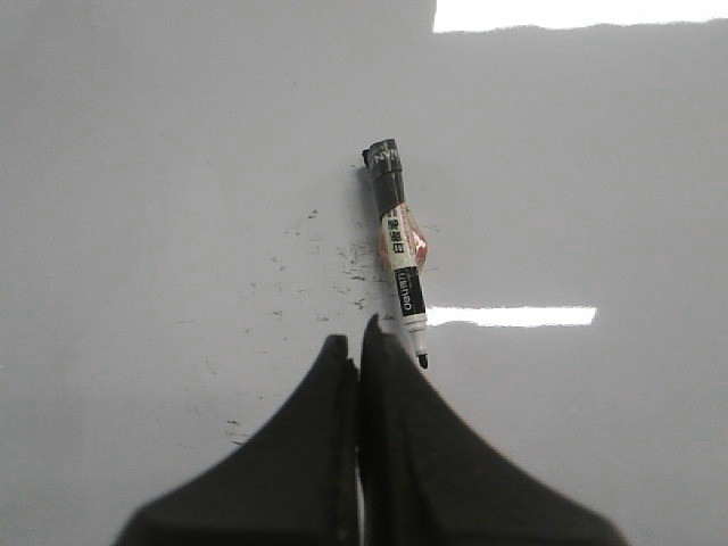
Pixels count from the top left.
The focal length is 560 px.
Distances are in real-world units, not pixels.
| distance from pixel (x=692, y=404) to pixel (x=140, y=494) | 0.330 meters |
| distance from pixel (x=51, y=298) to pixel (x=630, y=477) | 0.363 meters |
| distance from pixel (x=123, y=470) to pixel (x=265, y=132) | 0.222 meters |
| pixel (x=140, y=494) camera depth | 0.327 meters |
